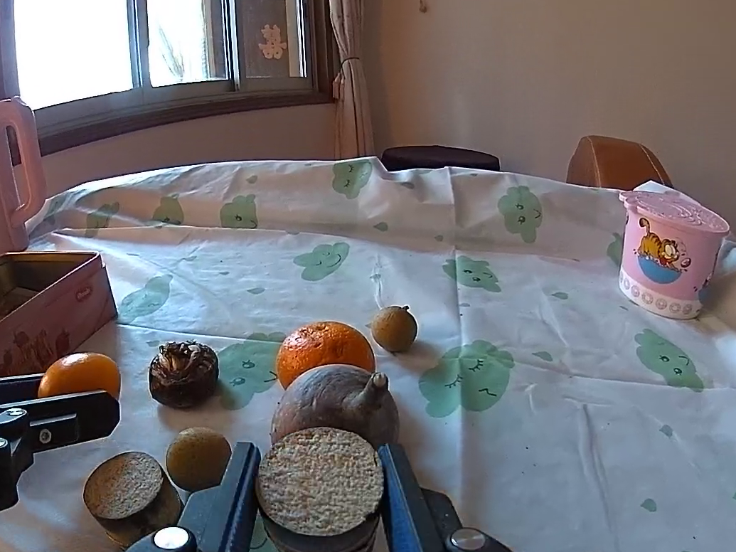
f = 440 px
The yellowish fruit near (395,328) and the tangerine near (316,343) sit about 6.1 cm from each other.
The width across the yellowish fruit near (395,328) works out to 2.5 cm.
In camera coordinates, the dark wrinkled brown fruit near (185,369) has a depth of 20.8 cm.
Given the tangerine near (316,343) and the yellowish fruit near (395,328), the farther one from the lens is the yellowish fruit.
